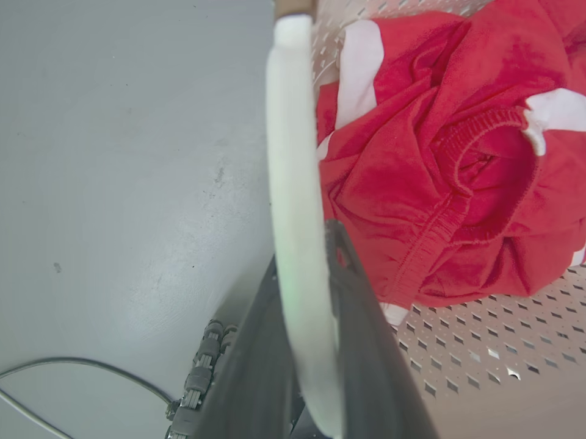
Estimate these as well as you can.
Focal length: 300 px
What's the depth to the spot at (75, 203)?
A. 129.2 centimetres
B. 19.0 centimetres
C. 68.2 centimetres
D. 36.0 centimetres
D.

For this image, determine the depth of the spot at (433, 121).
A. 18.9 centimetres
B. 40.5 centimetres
A.

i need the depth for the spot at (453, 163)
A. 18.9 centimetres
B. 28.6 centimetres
A.

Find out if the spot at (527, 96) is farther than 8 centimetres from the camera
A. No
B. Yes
B.

